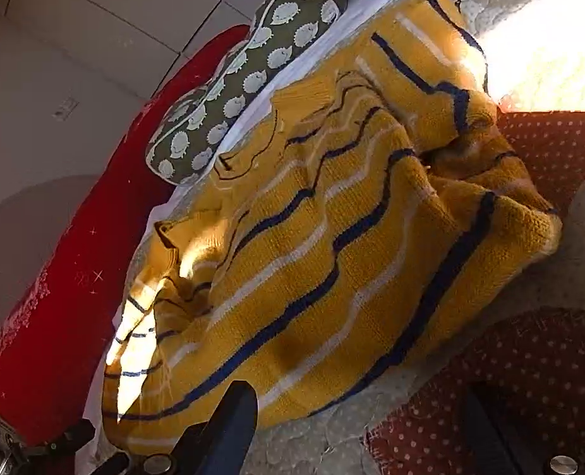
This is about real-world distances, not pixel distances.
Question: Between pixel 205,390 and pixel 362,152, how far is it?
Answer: 13.2 centimeters

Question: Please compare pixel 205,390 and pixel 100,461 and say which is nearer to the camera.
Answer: pixel 205,390

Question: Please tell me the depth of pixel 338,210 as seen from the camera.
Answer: 14.9 centimeters

